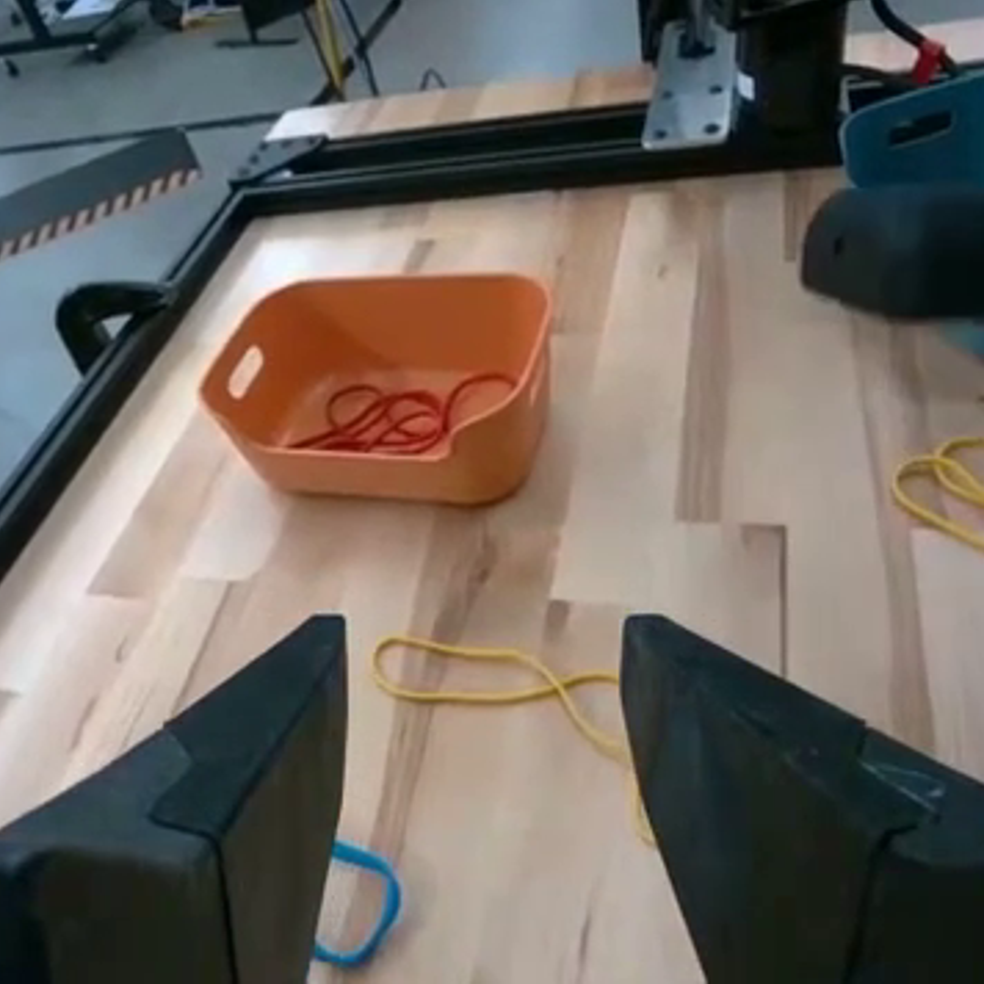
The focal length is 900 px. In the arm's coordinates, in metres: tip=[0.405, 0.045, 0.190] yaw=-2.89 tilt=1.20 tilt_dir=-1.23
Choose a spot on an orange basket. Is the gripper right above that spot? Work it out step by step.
Orange basket: at (346, 344)
Where the gripper would land: below the picture
Error right in the picture ≈ -0.079 m
Error up in the picture ≈ 0.333 m
Picture right, in the arm's axes = (cos(yaw), sin(yaw)) = (cos(-2.89), sin(-2.89)) = (-0.969, -0.249)
Picture up, in the arm's axes = (-sin(yaw), cos(yaw)) = (0.249, -0.969)
Move = error right × picture right + error up × picture up = -0.079 × (-0.969, -0.249) + 0.333 × (0.249, -0.969) = (0.159, -0.303) m
Goal = tip + move = (0.405, 0.045) + (0.159, -0.303) = (0.564, -0.258) m
Length of the move = √(0.159² + (-0.303)²) = 0.342 m
Lined up (within 0.02 m)? 0.342 ≥ 0.02, so no
